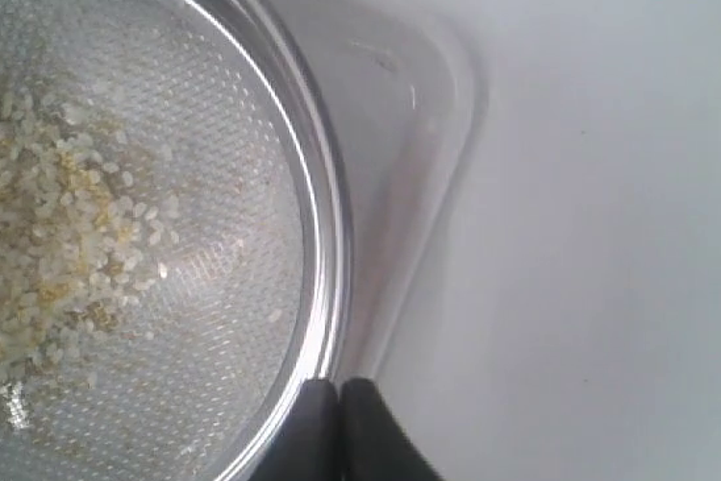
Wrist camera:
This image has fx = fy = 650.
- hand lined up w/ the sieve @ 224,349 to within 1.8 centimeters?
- No
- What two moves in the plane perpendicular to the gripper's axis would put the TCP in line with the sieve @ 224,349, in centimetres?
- Left by 3.3 centimeters, down by 2.5 centimeters
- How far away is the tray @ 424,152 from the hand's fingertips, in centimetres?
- 12.7 centimeters
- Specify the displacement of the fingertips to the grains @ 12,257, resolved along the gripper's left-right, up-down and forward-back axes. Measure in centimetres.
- Left by 9.9 centimeters, up by 0.6 centimeters, forward by 9.8 centimeters
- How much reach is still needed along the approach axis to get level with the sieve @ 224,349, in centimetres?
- 9.3 centimeters
